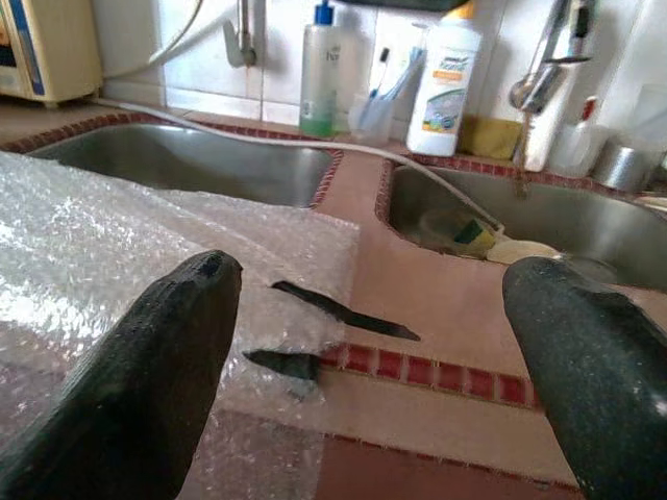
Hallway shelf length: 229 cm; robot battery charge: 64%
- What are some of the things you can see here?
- Two sinks, bottles, bubble wrap, a hose, a sponge
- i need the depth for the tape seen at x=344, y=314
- approximately 11.7in
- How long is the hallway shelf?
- The hallway shelf is 229 cm long.
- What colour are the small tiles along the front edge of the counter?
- Dark red
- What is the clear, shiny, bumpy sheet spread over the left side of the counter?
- It is a sheet of bubble wrap.
